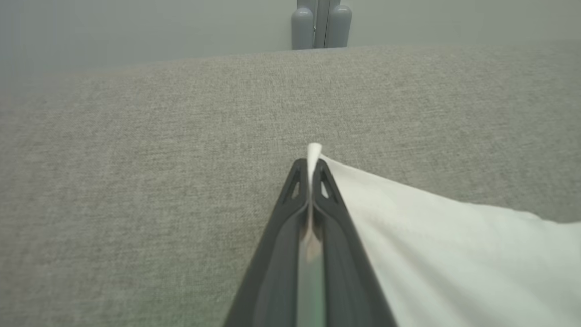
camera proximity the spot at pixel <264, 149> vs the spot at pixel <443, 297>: the spot at pixel <443, 297>
